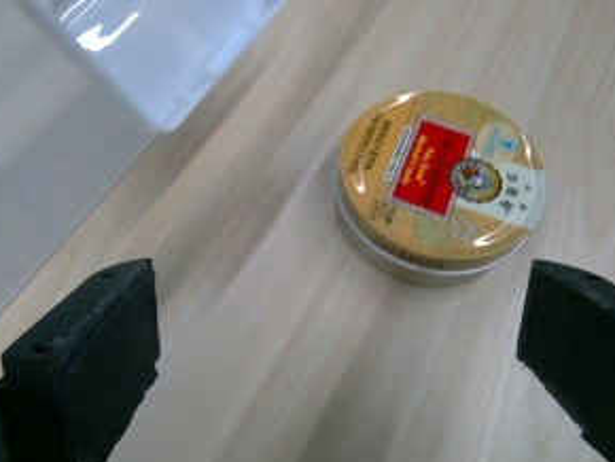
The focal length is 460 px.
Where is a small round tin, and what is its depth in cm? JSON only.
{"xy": [437, 187], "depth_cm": 15.1}
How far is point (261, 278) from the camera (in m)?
0.162
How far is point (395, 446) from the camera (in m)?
0.139
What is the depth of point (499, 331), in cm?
15.6
